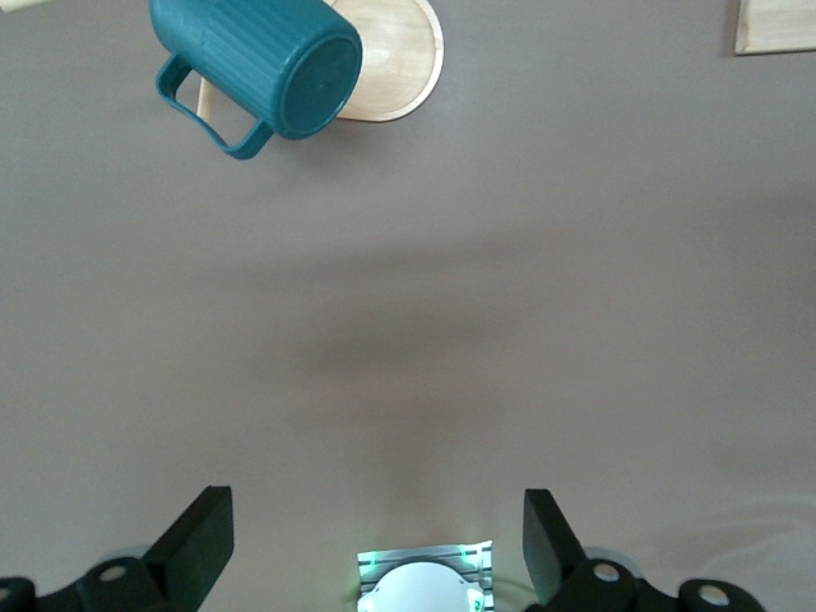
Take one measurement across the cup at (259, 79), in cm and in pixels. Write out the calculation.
Physical span ≈ 11.8 cm
Opposite edges: (157, 79), (356, 79)
Span in the image = 356 - 157 = 199 px
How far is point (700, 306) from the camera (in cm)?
61.2
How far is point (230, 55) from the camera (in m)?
0.263
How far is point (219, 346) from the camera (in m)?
0.604
